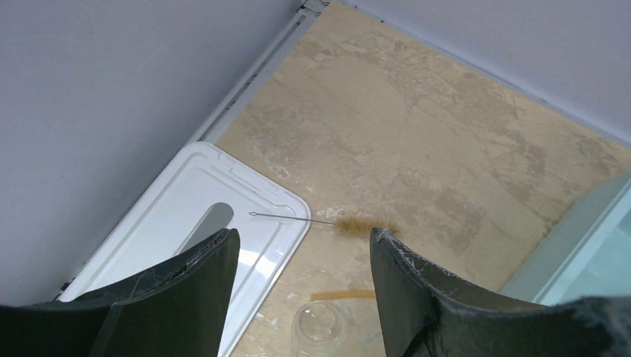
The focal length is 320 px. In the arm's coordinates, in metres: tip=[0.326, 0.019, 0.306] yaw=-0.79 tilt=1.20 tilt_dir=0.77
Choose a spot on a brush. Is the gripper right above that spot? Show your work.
Brush: pixel (353, 226)
Where the gripper would land: (303, 279)
Offset right in the image ≈ 0.068 m
Offset up in the image ≈ 0.071 m
Image right, in the arm's axes = (cos(yaw), sin(yaw)) = (cos(-0.79), sin(-0.79)) = (0.704, -0.710)
Image up, in the arm's axes = (-sin(yaw), cos(yaw)) = (0.710, 0.704)
Move = offset right × image right + offset up × image up = 0.068 × (0.704, -0.710) + 0.071 × (0.710, 0.704) = (0.098, 0.002) m
New position = tip + move = (0.326, 0.019) + (0.098, 0.002) = (0.424, 0.021) m
Distance to move = √(0.098² + 0.002²) = 0.098 m
Lined up (within 0.02 m)? 0.098 ≥ 0.02, so no
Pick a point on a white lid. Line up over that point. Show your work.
White lid: pixel (205, 178)
Where the gripper would land: (303, 279)
Offset right in the image ≈ -0.141 m
Offset up in the image ≈ 0.132 m
Image right, in the arm's axes = (cos(yaw), sin(yaw)) = (cos(-0.79), sin(-0.79)) = (0.704, -0.710)
Image up, in the arm's axes = (-sin(yaw), cos(yaw)) = (0.710, 0.704)
Move = offset right × image right + offset up × image up = -0.141 × (0.704, -0.710) + 0.132 × (0.710, 0.704) = (-0.006, 0.193) m
New position = tip + move = (0.326, 0.019) + (-0.006, 0.193) = (0.320, 0.212) m
Distance to move = √((-0.006)² + 0.193²) = 0.193 m
Lined up before the move (within 0.02 m)? 0.193 ≥ 0.02, so no
